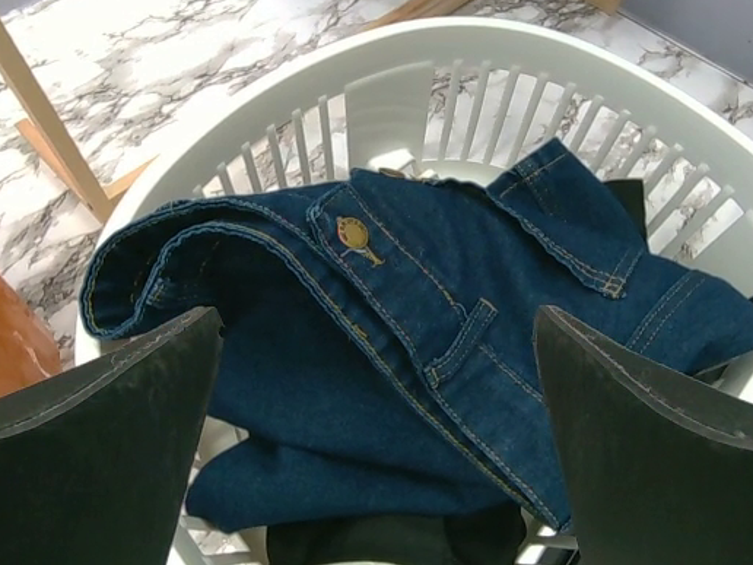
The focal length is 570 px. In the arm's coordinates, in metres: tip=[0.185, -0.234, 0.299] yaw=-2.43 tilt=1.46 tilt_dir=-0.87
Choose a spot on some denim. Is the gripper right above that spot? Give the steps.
Denim: at (378, 378)
Spot straight below the gripper: (357, 465)
Offset right in the picture: about 0.009 m
Offset up in the picture: about 0.038 m
Picture right, in the arm's axes = (cos(yaw), sin(yaw)) = (cos(-2.43), sin(-2.43)) = (-0.757, -0.653)
Picture up, in the arm's axes = (-sin(yaw), cos(yaw)) = (0.653, -0.757)
Move = offset right * picture right + offset up * picture up = 0.009 * (-0.757, -0.653) + 0.038 * (0.653, -0.757) = (0.018, -0.035) m
Target = tip + move = (0.185, -0.234) + (0.018, -0.035) = (0.203, -0.269) m
Distance to move = sqrt(0.018^2 + (-0.035)^2) = 0.039 m
Lined up (within 0.02 m)? 0.039 >= 0.02, so no
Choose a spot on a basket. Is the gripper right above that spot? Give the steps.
Basket: at (448, 95)
Spot straight below the gripper: (357, 465)
Offset right in the picture: about 0.061 m
Offset up in the picture: about 0.282 m
Picture right, in the arm's axes = (cos(yaw), sin(yaw)) = (cos(-2.43), sin(-2.43)) = (-0.757, -0.653)
Picture up, in the arm's axes = (-sin(yaw), cos(yaw)) = (0.653, -0.757)
Move = offset right * picture right + offset up * picture up = 0.061 * (-0.757, -0.653) + 0.282 * (0.653, -0.757) = (0.138, -0.253) m
Target = tip + move = (0.185, -0.234) + (0.138, -0.253) = (0.323, -0.487) m
Distance to move = sqrt(0.138^2 + (-0.253)^2) = 0.288 m
Lined up (within 0.02 m)? 0.288 >= 0.02, so no
